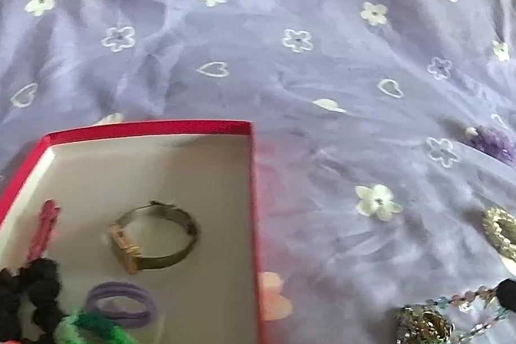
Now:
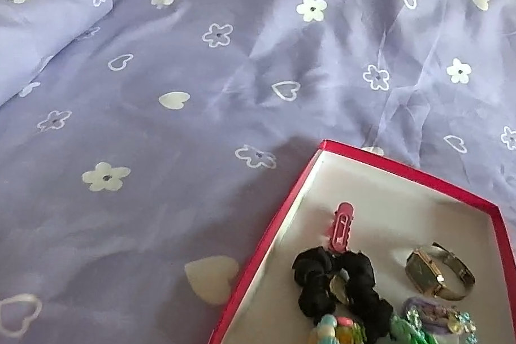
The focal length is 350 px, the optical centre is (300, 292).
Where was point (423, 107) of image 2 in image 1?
[174, 46]
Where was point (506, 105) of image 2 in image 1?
[284, 7]
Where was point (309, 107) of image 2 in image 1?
[45, 102]
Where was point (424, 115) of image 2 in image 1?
[176, 54]
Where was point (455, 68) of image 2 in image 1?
out of view
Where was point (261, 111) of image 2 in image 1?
[0, 131]
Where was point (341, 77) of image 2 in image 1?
[78, 56]
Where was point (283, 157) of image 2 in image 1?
[8, 174]
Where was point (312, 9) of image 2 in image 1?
[41, 1]
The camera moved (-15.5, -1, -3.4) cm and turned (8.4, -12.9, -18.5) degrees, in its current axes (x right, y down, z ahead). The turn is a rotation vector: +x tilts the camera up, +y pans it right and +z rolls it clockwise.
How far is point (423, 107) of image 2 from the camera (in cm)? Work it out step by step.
Same point in image 1: (174, 46)
Lens distortion: too large to triangulate
Depth ≈ 43.6 cm
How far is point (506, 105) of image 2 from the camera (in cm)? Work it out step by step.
Same point in image 1: (284, 7)
Lens distortion: too large to triangulate
Depth ≈ 44.1 cm
